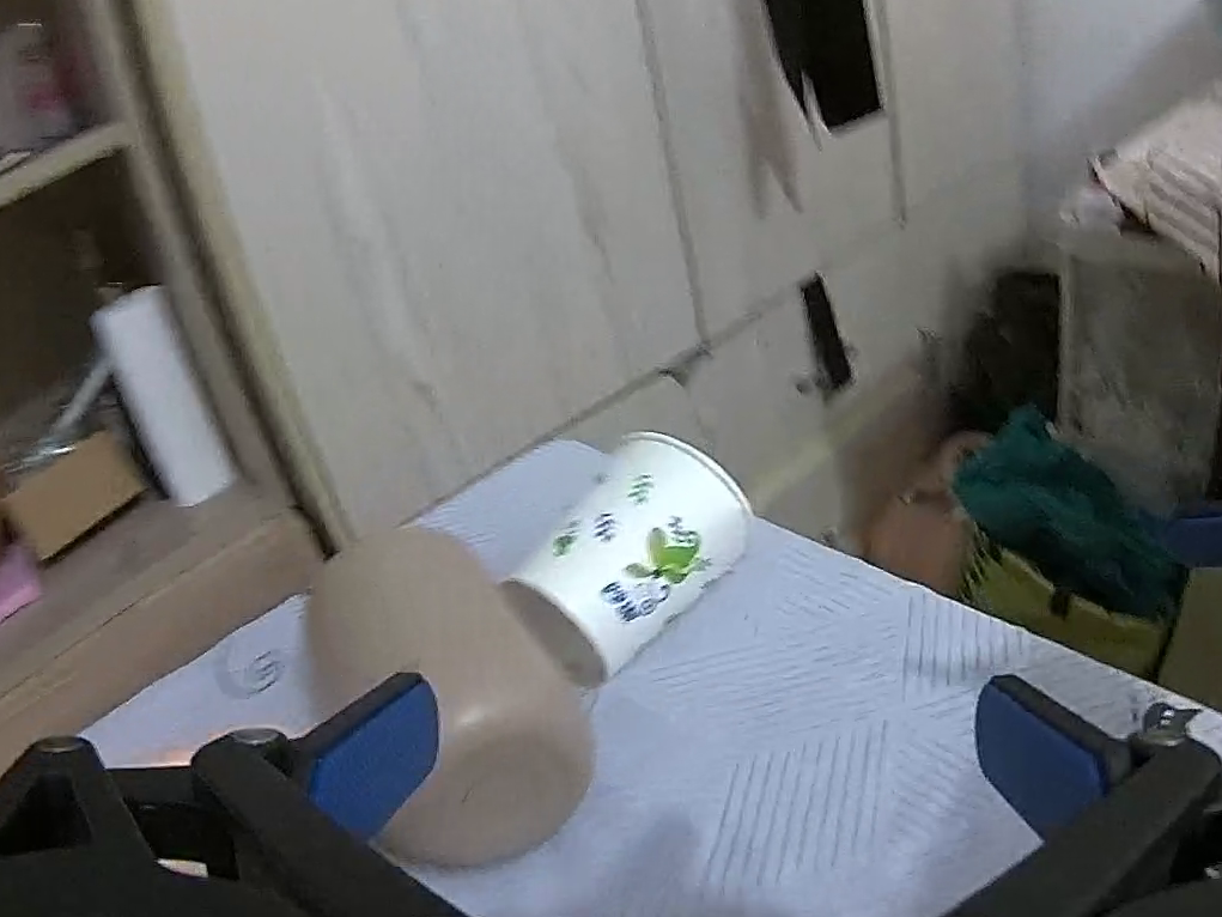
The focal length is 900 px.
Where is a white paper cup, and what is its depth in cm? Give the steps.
Position in the image: (663, 522)
Endpoints: (580, 500), (681, 610)
Size in the image = √((681 - 580)² + (610 - 500)²) = 149 px
True size ≈ 5.4 cm
Depth = focal length × true size / size in the image = 900 × 5.4 / 149 = 32.6 cm
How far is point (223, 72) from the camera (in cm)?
46.0
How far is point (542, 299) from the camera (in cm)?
69.4
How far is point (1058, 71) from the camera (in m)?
1.130
